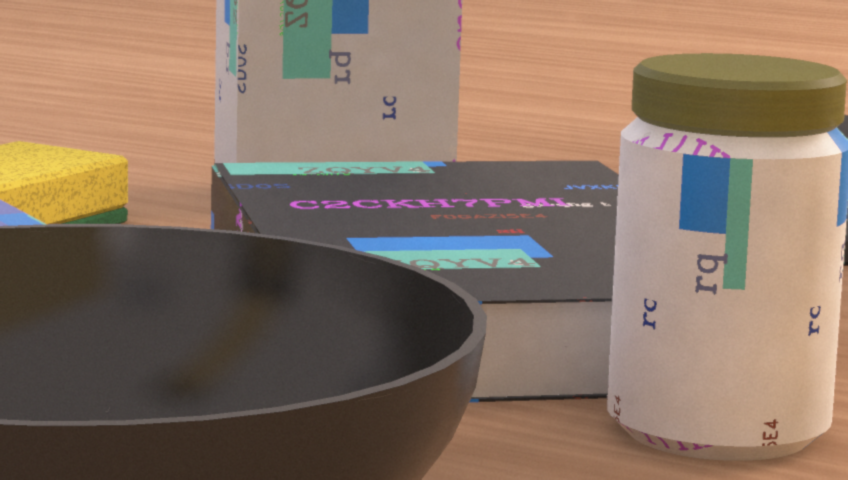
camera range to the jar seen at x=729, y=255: 62.2 cm
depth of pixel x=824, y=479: 62.6 cm
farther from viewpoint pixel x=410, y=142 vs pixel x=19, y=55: pixel x=19, y=55
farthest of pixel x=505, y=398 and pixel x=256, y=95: pixel x=256, y=95
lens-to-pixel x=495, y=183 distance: 86.0 cm
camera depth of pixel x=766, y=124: 61.7 cm
